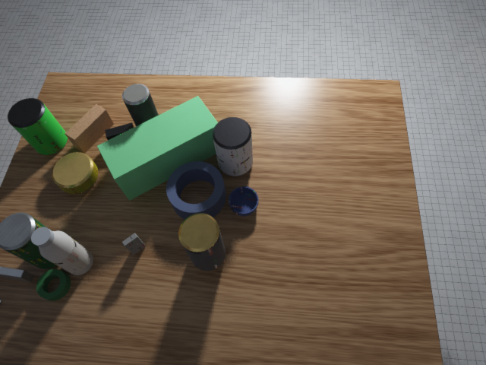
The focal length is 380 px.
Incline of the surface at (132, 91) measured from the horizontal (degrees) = 0
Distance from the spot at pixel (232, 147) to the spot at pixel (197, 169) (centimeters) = 9.7
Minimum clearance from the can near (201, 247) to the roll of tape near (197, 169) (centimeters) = 3.4
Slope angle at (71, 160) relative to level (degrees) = 0
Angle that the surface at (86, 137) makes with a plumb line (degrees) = 0
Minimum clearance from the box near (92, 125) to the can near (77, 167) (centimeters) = 1.6
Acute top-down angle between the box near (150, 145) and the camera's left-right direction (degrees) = 32
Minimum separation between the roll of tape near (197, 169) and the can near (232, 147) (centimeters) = 1.7
